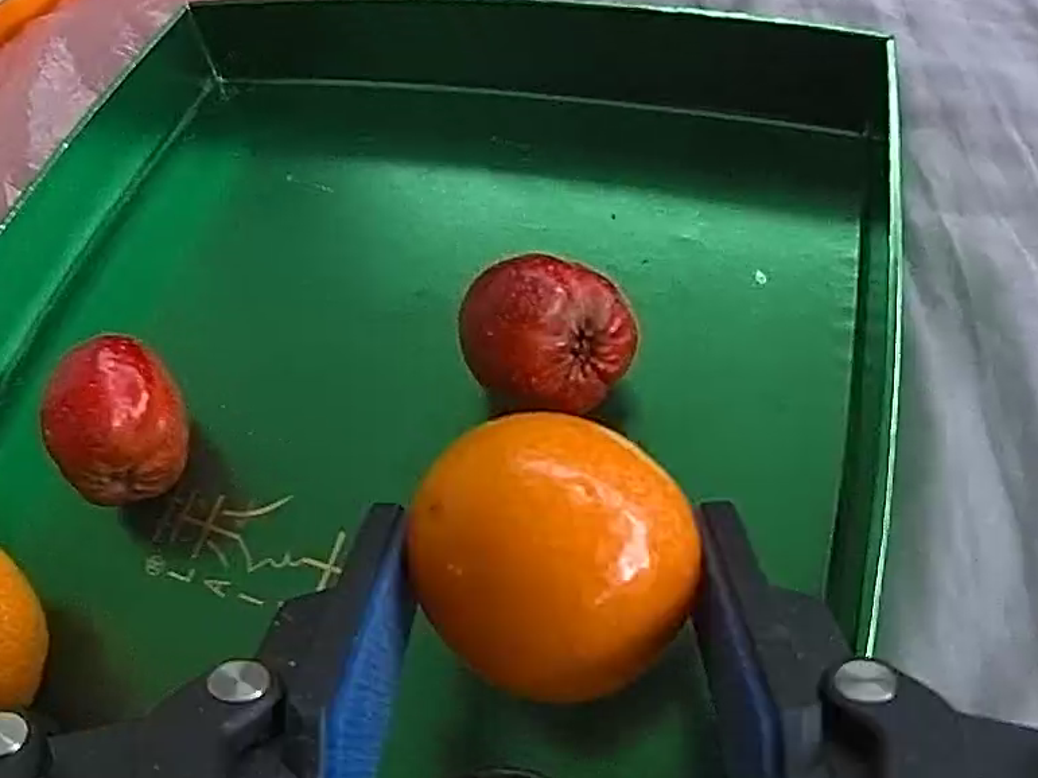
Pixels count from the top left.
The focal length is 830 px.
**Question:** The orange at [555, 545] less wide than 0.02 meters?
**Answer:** no

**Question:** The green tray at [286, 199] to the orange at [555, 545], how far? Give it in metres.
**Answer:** 0.159 meters

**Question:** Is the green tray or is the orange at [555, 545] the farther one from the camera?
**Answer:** the green tray

